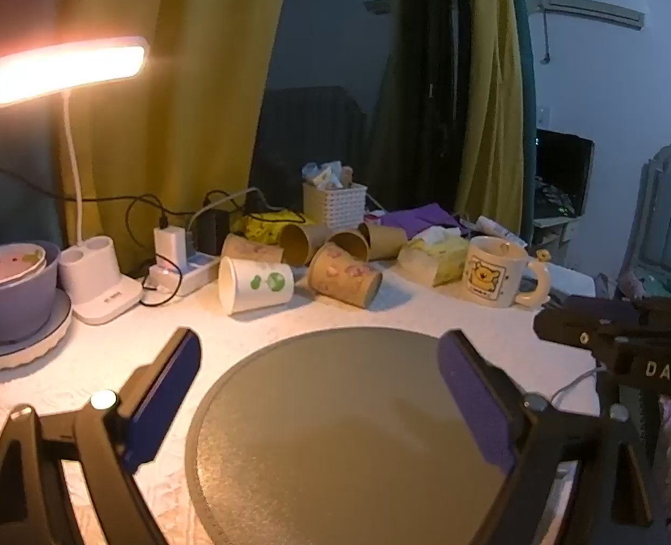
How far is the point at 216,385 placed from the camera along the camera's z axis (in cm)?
27.5

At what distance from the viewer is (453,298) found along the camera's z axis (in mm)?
475

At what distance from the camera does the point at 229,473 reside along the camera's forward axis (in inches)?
7.57

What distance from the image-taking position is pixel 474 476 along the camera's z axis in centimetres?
20.0

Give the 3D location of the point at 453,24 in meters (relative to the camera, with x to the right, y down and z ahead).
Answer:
(0.480, -0.947, 0.953)

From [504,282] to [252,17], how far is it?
0.54 m

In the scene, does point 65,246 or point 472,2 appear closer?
point 65,246

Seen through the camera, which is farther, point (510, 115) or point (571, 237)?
point (571, 237)

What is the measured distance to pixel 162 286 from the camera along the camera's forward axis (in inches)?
16.32

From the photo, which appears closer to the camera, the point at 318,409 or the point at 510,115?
the point at 318,409

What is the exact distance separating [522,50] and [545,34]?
102.5 cm

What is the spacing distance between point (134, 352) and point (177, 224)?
22.5 cm

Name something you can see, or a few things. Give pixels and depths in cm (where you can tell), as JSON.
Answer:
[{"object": "desk", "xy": [51, 398]}, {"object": "round grey mat", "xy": [362, 463], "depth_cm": 21.6}]

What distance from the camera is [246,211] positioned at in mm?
597

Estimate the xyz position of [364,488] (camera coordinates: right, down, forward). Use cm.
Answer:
(2.2, 15.2, 19.5)

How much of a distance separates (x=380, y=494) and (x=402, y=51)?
1.34 m

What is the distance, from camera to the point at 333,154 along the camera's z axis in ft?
3.22

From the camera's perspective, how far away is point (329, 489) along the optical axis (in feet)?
0.63
